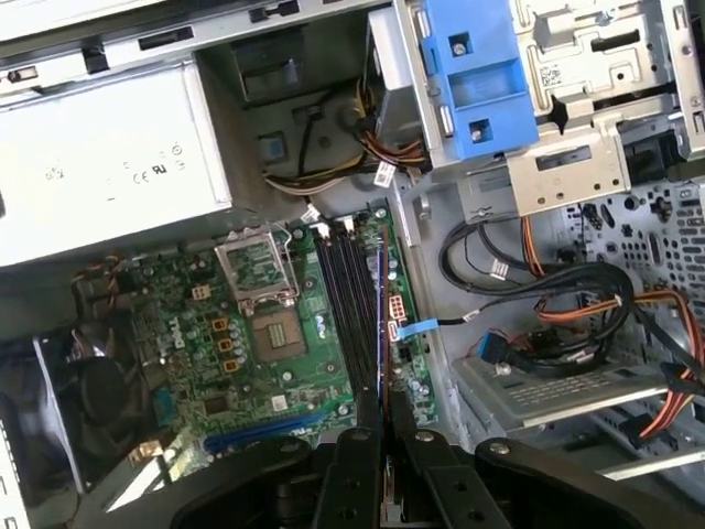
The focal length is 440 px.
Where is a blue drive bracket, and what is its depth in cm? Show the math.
Position in the image: (468, 39)
Endpoints: (434, 83), (521, 62)
Size in pixels = √((521 − 434)² + (83 − 62)²) = 89 px
True size ≈ 4.3 cm
Depth = focal length × true size ÷ size in pixels = 440 × 4.3 ÷ 89 = 21.3 cm
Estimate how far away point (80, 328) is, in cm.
26.7
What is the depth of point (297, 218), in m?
0.377
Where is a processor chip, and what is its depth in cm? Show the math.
Position in the image: (278, 333)
Endpoints: (254, 341), (300, 330)
Size in pixels = √((300 − 254)² + (341 − 330)²) = 47 px
True size ≈ 4.0 cm
Depth = focal length × true size ÷ size in pixels = 440 × 4.0 ÷ 47 = 37.4 cm
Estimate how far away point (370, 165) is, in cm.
36.4
